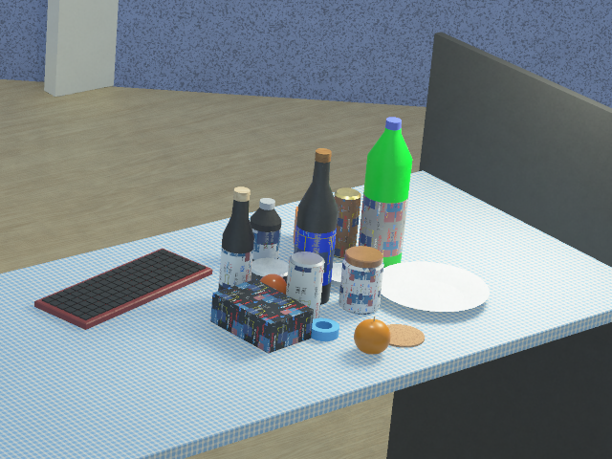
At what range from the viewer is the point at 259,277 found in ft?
14.62

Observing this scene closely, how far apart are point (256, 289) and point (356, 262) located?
19.5 cm

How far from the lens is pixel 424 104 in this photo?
7.77 meters

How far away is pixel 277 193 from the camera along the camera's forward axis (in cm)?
698.8

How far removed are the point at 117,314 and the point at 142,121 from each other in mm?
3168

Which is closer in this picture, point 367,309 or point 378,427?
point 367,309

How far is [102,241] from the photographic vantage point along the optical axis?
21.534 feet

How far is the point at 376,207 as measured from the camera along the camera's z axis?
4.52m

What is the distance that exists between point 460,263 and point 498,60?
18.50 inches

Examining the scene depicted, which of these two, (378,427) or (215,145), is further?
(215,145)

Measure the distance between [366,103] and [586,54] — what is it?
0.75 meters

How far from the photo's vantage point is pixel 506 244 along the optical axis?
187.78 inches

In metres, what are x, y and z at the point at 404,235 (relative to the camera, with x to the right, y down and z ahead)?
(0.202, 0.013, 4.766)

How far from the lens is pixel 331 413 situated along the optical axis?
18.843ft

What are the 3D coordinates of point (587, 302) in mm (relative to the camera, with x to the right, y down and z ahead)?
(549, 143, 4544)

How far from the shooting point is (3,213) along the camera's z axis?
668.0 centimetres

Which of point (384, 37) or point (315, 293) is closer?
point (315, 293)

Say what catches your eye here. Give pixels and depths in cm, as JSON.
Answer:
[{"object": "can", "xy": [346, 220], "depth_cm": 459.7}, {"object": "coaster", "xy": [405, 336], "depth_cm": 433.0}]
